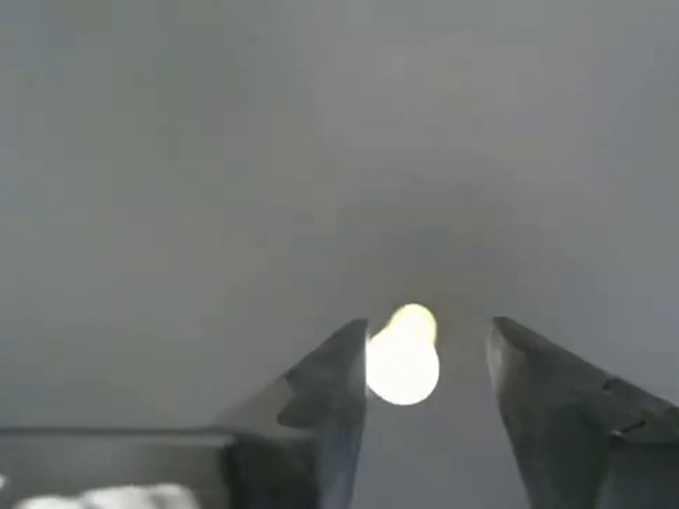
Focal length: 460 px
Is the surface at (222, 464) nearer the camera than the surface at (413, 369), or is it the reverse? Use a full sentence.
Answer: Of the surface at (222, 464) and the surface at (413, 369), the camera is closer to the surface at (222, 464).
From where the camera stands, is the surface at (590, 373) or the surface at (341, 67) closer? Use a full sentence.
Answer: The surface at (590, 373) and the surface at (341, 67) differ in depth, and the closer of them is the surface at (590, 373).
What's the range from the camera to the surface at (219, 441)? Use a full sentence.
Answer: Seen from the camera, the surface at (219, 441) lies at a depth of 3.5 cm.
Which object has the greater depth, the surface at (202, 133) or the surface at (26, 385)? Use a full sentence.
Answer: Looking at the surface at (202, 133) and the surface at (26, 385), the one further back is the surface at (26, 385).
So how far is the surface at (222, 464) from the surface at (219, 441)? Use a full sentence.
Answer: The distance from the surface at (222, 464) to the surface at (219, 441) is 0.2 cm.
